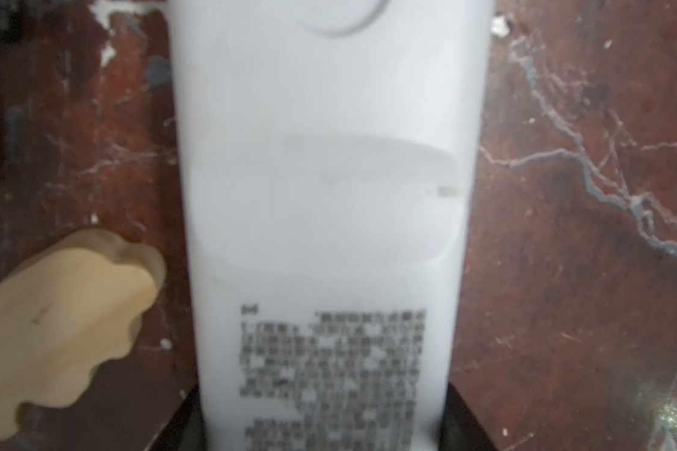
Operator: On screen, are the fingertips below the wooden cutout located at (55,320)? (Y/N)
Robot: Y
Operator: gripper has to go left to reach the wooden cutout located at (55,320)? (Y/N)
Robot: Y
